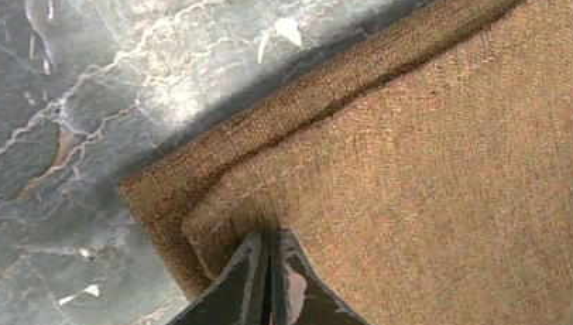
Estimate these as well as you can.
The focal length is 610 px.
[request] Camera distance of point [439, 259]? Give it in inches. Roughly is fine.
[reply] 7 inches
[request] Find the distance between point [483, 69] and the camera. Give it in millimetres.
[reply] 162 millimetres
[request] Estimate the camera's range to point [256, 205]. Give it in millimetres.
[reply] 145 millimetres
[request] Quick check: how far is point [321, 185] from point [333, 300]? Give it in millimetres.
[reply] 55 millimetres
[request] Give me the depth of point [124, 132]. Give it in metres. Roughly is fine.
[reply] 0.12 metres
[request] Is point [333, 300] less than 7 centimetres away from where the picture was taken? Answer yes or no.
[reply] no
